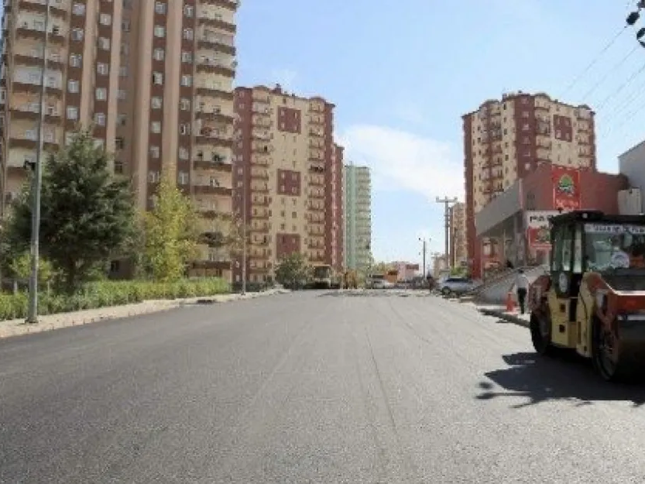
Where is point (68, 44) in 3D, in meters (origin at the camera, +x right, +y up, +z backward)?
(-28.88, 22.47, -77.25)

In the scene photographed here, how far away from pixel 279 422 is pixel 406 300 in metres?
37.4

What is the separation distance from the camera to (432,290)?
7158cm

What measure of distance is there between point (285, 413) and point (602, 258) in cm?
640

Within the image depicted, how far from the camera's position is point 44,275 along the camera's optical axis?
3614cm

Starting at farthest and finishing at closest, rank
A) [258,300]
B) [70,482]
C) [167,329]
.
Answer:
[258,300], [167,329], [70,482]

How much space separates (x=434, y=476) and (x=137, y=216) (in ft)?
96.5

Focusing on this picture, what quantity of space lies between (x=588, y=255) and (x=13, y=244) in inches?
1021

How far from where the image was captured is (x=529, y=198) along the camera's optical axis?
1892 inches

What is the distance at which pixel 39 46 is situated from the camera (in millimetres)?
74508

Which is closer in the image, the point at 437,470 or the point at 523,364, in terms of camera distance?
the point at 437,470

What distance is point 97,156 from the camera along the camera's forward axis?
30366mm

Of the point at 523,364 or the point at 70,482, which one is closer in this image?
the point at 70,482

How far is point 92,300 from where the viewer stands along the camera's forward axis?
98.2 ft

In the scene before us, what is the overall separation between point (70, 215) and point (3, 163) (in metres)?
49.5

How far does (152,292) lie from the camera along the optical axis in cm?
4266

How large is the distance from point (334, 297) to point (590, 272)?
3922 cm

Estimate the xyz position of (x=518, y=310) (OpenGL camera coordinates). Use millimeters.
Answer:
(8536, -2970, -28904)

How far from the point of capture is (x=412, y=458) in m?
5.06

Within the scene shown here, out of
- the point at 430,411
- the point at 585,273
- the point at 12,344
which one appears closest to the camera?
the point at 430,411

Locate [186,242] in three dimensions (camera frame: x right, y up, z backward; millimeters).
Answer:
(-11106, -67, -55399)

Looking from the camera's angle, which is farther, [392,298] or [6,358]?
[392,298]

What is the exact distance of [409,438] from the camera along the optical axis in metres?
5.69
